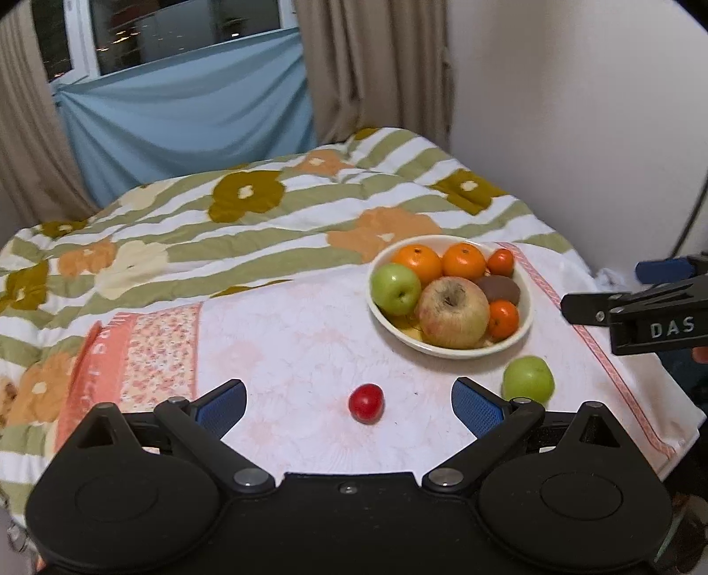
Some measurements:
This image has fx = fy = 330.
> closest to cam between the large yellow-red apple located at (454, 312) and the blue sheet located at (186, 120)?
the large yellow-red apple
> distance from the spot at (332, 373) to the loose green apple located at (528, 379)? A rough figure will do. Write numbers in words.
one hundred ninety millimetres
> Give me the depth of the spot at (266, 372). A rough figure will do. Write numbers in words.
three hundred thirty-four millimetres
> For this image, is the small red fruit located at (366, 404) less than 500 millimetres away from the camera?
yes
